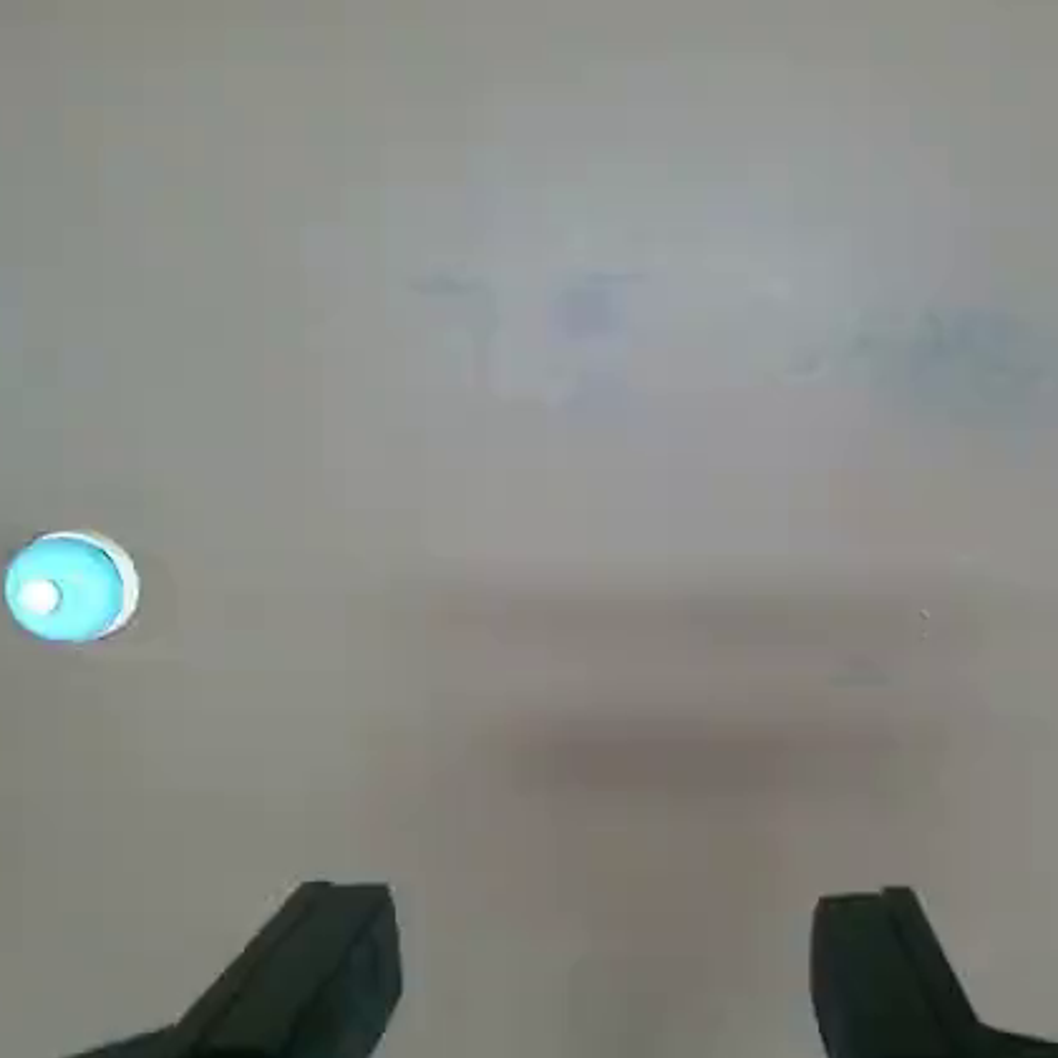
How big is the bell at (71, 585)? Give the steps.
Physical size ≈ 6.1 cm
Edges: (71, 532), (71, 641)
Apparent size = 641 − 532 = 109 px
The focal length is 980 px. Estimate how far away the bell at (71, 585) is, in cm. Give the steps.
Distance = focal length × physical size / apparent size = 980 × 6.1 / 109 = 54.8 cm
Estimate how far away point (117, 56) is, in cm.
51.1
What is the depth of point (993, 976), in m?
0.63
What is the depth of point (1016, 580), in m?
0.58
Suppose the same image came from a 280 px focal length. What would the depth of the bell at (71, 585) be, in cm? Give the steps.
Distance = focal length × physical size / apparent size = 280 × 6.1 / 109 = 15.7 cm
